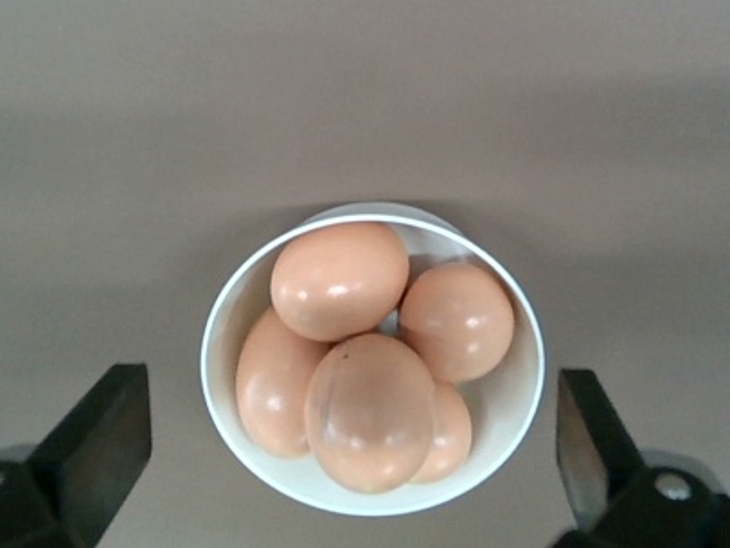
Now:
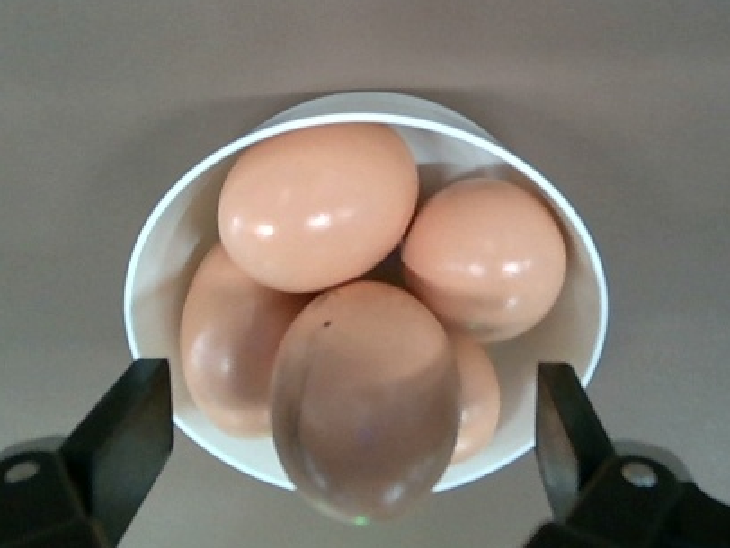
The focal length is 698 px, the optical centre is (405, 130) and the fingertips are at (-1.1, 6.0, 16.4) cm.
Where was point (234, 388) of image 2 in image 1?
[277, 418]
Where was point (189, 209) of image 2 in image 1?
[248, 285]
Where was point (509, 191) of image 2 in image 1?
[474, 272]
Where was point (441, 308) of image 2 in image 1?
[424, 353]
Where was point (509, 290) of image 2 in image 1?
[472, 341]
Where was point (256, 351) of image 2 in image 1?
[293, 387]
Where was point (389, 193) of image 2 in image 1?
[388, 271]
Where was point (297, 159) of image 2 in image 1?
[325, 246]
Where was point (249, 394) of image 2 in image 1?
[287, 421]
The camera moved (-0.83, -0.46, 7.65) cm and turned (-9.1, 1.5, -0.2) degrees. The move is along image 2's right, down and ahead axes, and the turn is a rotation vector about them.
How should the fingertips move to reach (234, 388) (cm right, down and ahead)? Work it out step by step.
In image 1: (277, 418)
Lens distortion: small
Corrected for the turn = (277, 418) rotated by (9.1, -1.5, 0.2) degrees = (264, 296)
Disparity in y = 296 − 388 = -92 px
Pixels from centre = 296 − 130 = 166 px
Depth = (focal length × move down − pixels from centre × move ahead) ÷ disparity = (698 × (-0.46) − 166 × 7.65) ÷ (-92) = (-321.08 − 1269.9) ÷ (-92) = -1590.98 ÷ (-92) = 17.3 cm
Right of the camera = (x − centre x) × depth ÷ focal length = (234 − 405) × 17.3 ÷ 698 = -4.2 cm
Down from the camera = (y − centre y) × depth ÷ focal length = (388 − 130) × 17.3 ÷ 698 = 6.4 cm
Offset = (right, down, depth) − fingertips = (-4.2, 6.4, 17.3) − (-1.1, 6.0, 16.4) = (-3.1, 0.4, 0.9) cm
Is that point where the fingertips would close? maybe
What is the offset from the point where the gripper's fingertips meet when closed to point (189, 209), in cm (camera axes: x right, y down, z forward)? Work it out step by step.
In image 1: (248, 285)
Lens distortion: small
Corrected for the turn = (248, 285) rotated by (9.1, -1.5, 0.2) degrees = (232, 172)
Disparity in x = 232 − 189 = 43 px
Pixels from centre = 232 − 405 = -173 px
Depth = (focal length × move right − pixels from centre × move ahead) ÷ disparity = (698 × (-0.83) − (-173) × 7.65) ÷ 43 = (-579.34 − (-1323.45)) ÷ 43 = 744.11 ÷ 43 = 17.3 cm
Right of the camera = (x − centre x) × depth ÷ focal length = (189 − 405) × 17.3 ÷ 698 = -5.4 cm
Down from the camera = (y − centre y) × depth ÷ focal length = (209 − 130) × 17.3 ÷ 698 = 2.0 cm
Offset = (right, down, depth) − fingertips = (-5.4, 2.0, 17.3) − (-1.1, 6.0, 16.4) = (-4.3, -4.0, 0.9) cm
Is that point where the fingertips would close? no
